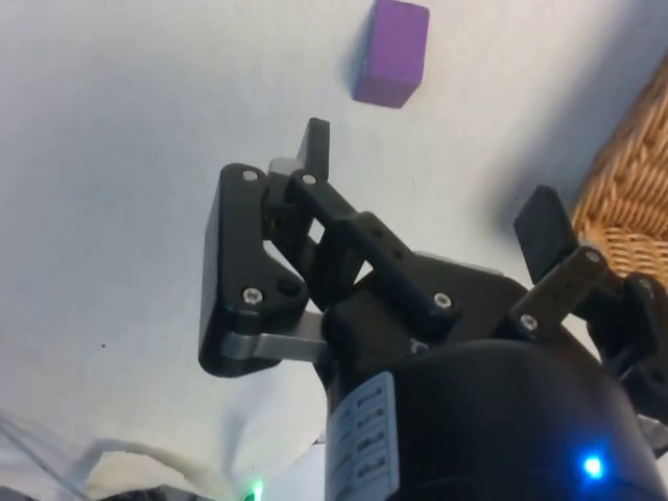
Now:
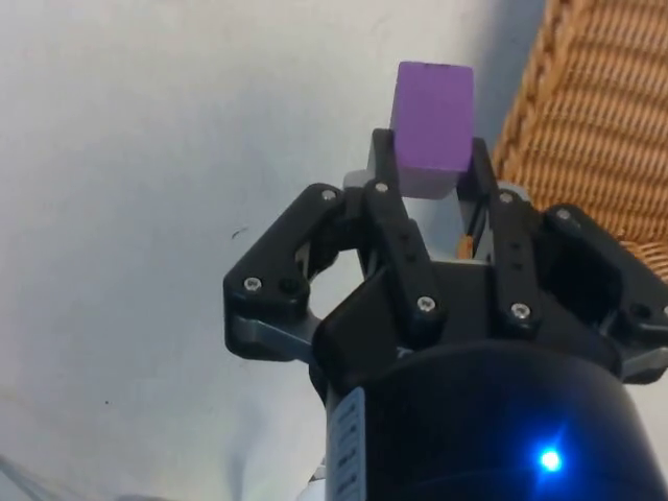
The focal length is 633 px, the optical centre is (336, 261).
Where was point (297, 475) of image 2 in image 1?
[297, 435]
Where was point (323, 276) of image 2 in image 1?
hidden
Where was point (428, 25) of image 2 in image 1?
out of view
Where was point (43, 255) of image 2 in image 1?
[58, 182]
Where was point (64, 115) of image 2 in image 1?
[114, 23]
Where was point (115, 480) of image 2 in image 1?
[98, 423]
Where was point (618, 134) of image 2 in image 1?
out of view
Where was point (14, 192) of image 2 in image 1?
[34, 106]
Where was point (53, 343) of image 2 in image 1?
[53, 279]
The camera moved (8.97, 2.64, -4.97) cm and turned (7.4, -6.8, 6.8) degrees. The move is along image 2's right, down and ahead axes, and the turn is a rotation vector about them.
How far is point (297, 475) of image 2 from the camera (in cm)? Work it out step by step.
In image 1: (297, 435)
Lens distortion: small
Without the rotation = (297, 435) rotated by (-7.4, 6.8, -6.8) degrees = (399, 526)
Shift in x = 399 - 297 = 102 px
Pixels from centre = 399 - 336 = 63 px
Depth = (focal length * move right - pixels from centre * move ahead) / shift = (633 * 8.97 - 63 * (-4.97)) / 102 = (5678.01 - (-313.11)) / 102 = 5991.12 / 102 = 58.7 cm
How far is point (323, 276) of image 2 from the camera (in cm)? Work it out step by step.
In image 1: hidden, so can't triangulate
Depth: about 48.1 cm
